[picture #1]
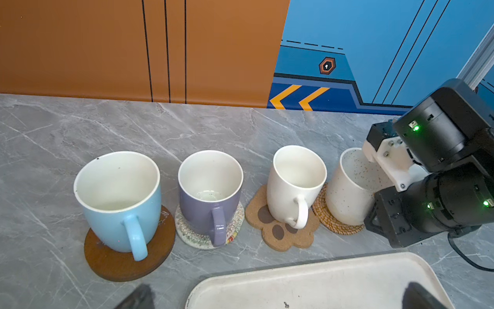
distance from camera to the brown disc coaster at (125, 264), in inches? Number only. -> 14.1
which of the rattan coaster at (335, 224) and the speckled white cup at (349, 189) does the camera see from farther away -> rattan coaster
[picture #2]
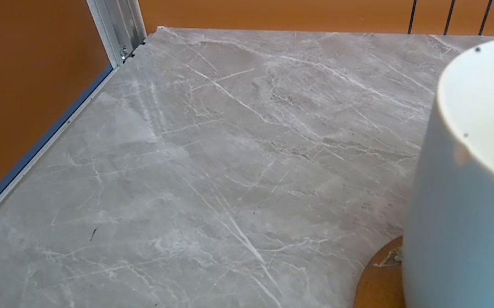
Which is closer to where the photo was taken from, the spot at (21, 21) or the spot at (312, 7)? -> spot at (21, 21)
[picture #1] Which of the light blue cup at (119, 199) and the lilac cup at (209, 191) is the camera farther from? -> lilac cup
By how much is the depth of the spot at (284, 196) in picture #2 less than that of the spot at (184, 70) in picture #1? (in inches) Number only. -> 14.1
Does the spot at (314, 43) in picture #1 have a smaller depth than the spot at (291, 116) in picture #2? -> Nope.
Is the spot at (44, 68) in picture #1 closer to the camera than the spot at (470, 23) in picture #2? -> Nope.
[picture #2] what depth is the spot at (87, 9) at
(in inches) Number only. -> 17.7
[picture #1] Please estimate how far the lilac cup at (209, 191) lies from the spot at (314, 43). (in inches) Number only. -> 15.8
